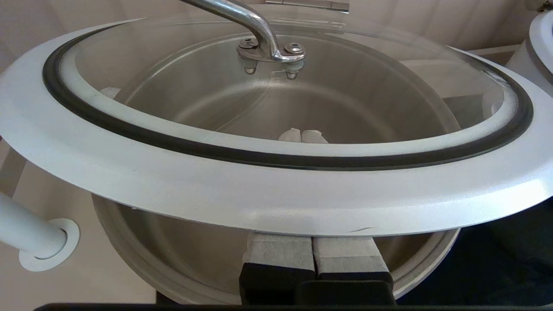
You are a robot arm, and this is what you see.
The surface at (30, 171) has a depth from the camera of 36.1 centimeters.
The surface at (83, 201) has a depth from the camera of 33.7 centimeters.
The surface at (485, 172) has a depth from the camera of 9.5 centimeters.
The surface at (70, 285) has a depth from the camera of 28.1 centimeters.
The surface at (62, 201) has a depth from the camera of 33.7 centimeters.
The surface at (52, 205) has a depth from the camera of 33.4 centimeters.
